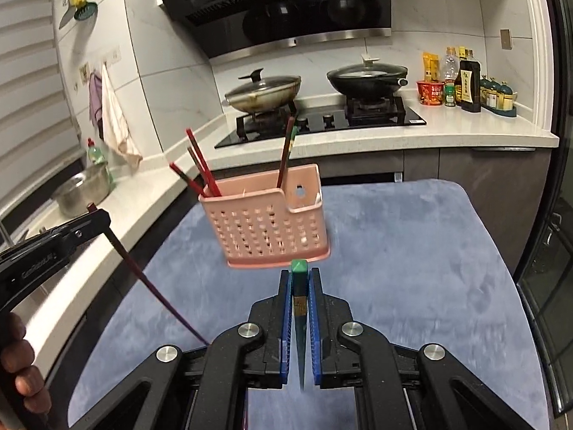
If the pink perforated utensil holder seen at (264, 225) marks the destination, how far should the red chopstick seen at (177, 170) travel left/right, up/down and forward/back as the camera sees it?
right by 11.7cm / down by 7.8cm / forward by 6.6cm
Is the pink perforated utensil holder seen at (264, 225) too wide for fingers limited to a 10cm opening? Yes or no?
yes
